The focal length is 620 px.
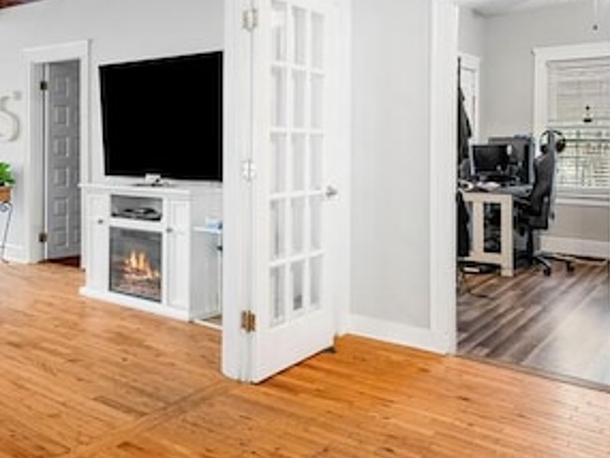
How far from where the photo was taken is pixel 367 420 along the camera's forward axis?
9.62 feet

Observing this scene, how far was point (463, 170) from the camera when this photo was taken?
6.71 m

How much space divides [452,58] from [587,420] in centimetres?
196

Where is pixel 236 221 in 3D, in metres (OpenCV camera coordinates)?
(-0.37, -0.05, 3.20)

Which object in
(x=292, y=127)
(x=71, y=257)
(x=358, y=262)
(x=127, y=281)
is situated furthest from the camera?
(x=71, y=257)

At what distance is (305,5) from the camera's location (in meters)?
3.40

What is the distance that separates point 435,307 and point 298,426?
1.31 meters

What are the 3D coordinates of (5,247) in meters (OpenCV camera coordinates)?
(-3.16, 0.18, 6.31)

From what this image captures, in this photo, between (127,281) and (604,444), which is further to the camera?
(127,281)

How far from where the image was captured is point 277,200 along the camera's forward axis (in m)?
3.35

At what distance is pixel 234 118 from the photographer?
10.2 ft

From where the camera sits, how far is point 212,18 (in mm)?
4643

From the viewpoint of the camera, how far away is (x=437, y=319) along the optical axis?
150 inches

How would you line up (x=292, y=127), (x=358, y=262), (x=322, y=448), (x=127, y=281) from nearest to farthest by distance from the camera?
(x=322, y=448) → (x=292, y=127) → (x=358, y=262) → (x=127, y=281)

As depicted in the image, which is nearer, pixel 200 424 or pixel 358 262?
pixel 200 424

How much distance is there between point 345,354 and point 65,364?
159 cm

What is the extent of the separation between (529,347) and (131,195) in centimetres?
288

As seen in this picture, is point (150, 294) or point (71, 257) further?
point (71, 257)

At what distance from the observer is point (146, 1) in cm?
499

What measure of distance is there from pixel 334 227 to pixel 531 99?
427cm

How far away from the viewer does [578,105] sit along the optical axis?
6986 mm

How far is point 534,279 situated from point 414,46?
2.96 metres

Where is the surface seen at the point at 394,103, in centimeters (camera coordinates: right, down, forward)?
(53, -78, 380)
